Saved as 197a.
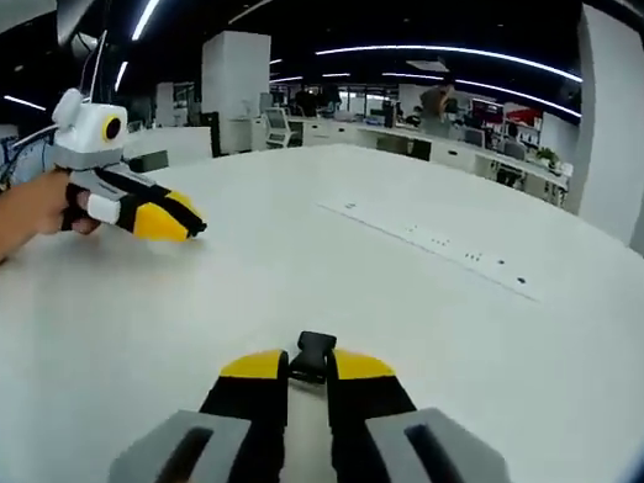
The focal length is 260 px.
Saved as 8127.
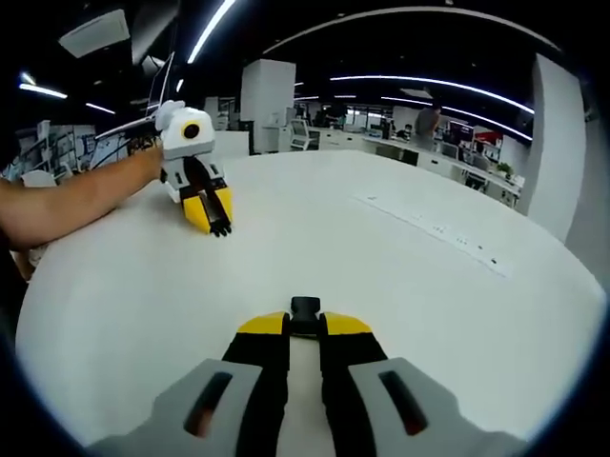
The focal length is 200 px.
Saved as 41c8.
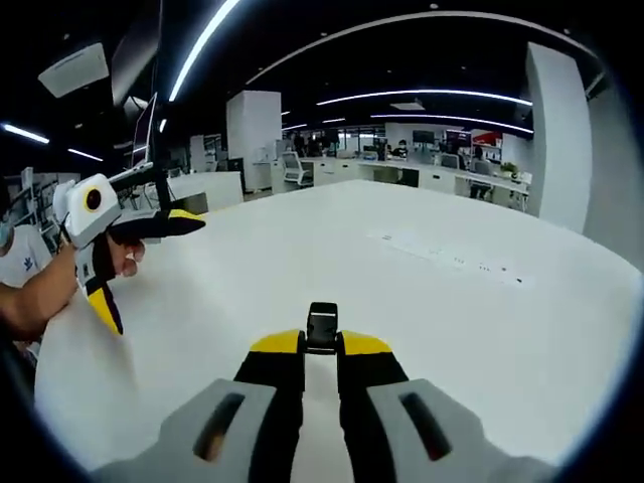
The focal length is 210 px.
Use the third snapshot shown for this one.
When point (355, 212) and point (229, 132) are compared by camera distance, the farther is point (229, 132).
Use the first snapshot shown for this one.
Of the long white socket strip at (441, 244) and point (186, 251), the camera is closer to point (186, 251).
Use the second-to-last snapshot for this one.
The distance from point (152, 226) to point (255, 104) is 15.3 ft.
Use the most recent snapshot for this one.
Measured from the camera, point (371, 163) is 7.9 ft away.
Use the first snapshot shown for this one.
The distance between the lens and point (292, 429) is 0.3 ft.
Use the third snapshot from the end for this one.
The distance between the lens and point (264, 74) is 13.2 ft.
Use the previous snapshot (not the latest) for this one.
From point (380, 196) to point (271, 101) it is 15.3 ft.
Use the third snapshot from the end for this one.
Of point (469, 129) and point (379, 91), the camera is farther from point (379, 91).
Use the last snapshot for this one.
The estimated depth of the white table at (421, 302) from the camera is 0.6 ft.
